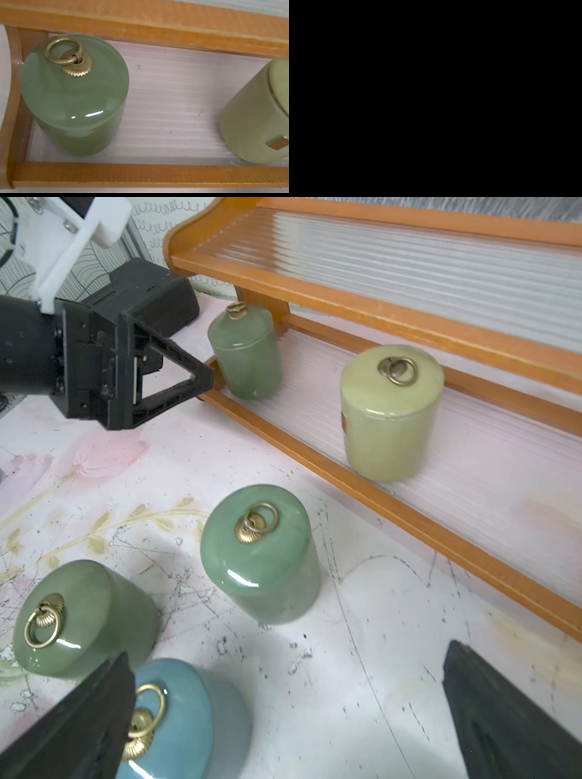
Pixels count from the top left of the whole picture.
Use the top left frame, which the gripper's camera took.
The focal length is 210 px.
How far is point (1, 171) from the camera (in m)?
0.164
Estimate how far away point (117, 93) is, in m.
0.148
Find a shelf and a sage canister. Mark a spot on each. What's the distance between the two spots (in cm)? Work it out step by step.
Shelf: at (137, 21), depth ≈ 8.7 cm
Sage canister: at (72, 105), depth ≈ 13.6 cm
Difference in the image plane ≈ 5.2 cm
Depth difference = 13.6 − 8.7 = 4.9 cm
Total distance = √(difference in the image plane² + depth difference²) = √(5.2² + 4.9²) = 7.1 cm
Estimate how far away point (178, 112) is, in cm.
25.0
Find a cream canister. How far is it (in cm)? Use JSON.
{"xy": [274, 117], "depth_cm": 16.9}
